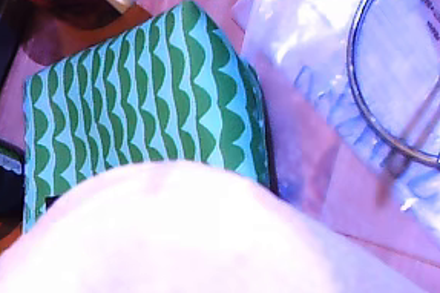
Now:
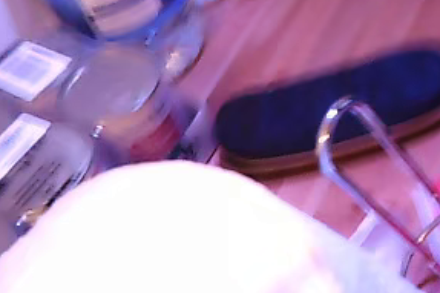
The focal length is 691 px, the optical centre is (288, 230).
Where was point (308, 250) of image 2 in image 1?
moved
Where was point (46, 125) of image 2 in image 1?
out of view
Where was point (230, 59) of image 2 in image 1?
out of view
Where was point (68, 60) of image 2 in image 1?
out of view
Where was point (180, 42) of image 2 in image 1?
out of view
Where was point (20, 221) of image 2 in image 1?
out of view
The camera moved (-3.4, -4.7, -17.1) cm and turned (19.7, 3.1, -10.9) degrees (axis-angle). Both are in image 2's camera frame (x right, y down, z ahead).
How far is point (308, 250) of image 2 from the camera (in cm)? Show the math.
In image 1: it moved, so can't triangulate
Depth: about 12.4 cm
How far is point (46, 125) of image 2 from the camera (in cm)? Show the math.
In image 1: out of view, so can't triangulate
Depth: about 61.5 cm
